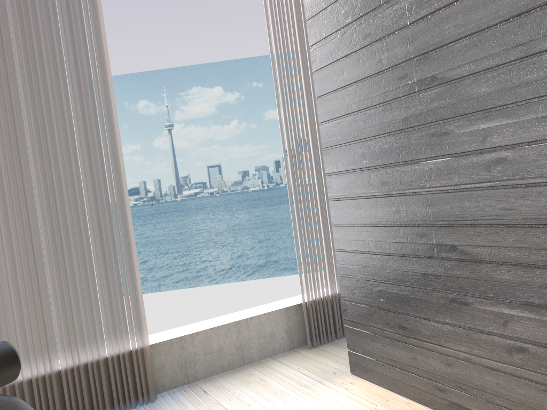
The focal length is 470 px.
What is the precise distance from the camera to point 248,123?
103ft

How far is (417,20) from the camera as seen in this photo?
1.74 meters

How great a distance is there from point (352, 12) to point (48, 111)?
4.74 feet

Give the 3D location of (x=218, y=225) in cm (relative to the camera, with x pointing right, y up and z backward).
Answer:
(-370, -137, -3166)

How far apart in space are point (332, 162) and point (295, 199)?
574 mm

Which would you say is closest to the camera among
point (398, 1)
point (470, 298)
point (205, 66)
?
point (470, 298)

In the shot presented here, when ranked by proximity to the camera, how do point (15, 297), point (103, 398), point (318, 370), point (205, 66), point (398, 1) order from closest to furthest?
point (398, 1)
point (15, 297)
point (103, 398)
point (318, 370)
point (205, 66)

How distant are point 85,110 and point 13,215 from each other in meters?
0.58

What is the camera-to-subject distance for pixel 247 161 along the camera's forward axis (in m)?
31.5

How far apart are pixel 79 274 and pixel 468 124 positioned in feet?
5.92

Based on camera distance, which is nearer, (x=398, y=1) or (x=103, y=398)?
(x=398, y=1)

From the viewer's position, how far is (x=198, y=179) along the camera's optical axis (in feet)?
104

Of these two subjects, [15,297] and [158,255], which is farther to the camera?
[158,255]

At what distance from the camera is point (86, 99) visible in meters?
2.27

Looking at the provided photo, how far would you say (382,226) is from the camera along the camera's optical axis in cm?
204

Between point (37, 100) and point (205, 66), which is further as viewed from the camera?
point (205, 66)

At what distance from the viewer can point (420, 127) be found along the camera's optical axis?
5.90 feet

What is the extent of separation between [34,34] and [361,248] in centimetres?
178

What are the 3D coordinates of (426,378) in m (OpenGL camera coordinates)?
(0.63, -0.71, -1.94)

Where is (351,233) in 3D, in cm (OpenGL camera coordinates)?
(37, -13, -223)

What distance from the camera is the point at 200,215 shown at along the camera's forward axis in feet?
104

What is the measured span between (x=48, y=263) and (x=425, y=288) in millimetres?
1645

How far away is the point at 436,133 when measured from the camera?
173cm
